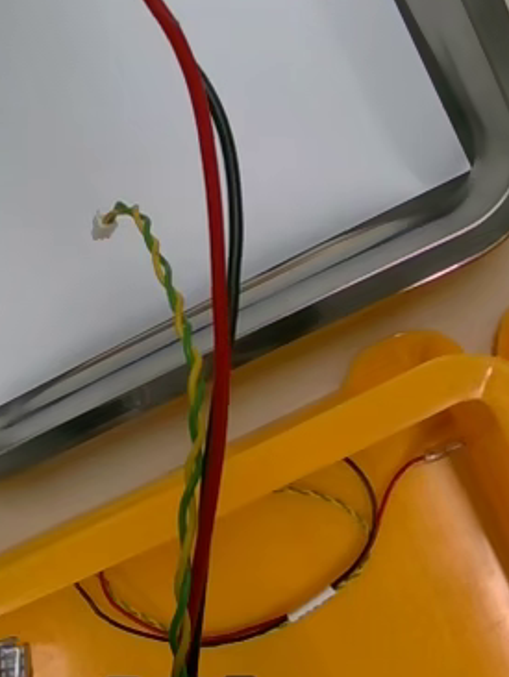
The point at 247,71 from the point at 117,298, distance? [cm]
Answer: They're about 9.7cm apart.
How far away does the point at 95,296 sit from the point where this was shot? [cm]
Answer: I'd say 28.0cm.
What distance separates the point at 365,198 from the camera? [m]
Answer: Estimated at 0.275m.
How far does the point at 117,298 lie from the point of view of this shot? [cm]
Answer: The depth is 28.0cm.
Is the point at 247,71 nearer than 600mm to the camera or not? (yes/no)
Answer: Yes.
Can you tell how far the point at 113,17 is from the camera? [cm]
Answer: 25.9cm, roughly.
